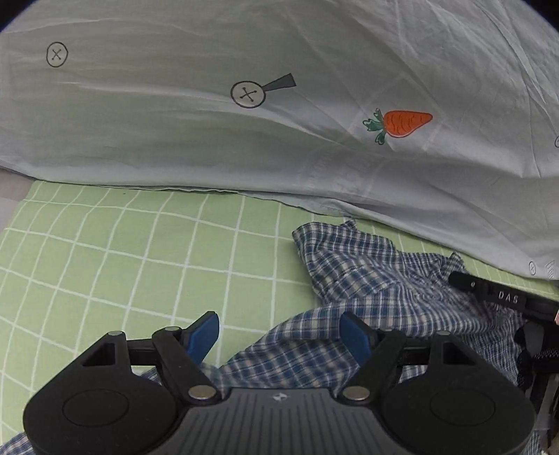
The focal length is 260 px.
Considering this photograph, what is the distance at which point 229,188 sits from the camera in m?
0.255

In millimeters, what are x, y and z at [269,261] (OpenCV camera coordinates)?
(-9, 10, 238)

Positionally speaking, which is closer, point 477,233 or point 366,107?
point 366,107

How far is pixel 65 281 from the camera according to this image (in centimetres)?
17.6

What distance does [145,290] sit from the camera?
19.5cm

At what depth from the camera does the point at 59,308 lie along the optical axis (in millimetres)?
162

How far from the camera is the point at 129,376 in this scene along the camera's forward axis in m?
0.058

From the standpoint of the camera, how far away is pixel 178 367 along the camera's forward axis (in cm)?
6.9

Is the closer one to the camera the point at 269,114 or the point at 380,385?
the point at 380,385

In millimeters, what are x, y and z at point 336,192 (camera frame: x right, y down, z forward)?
(59, -61, 264)

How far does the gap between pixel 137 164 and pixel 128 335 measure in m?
0.160

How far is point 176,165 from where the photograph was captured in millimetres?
226

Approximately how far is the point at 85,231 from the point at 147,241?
0.072m

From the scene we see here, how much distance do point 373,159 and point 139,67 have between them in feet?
0.730

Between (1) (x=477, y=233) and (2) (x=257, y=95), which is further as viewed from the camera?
(1) (x=477, y=233)

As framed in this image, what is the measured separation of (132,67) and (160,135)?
0.071 m

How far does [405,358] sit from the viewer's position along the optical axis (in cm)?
8.1
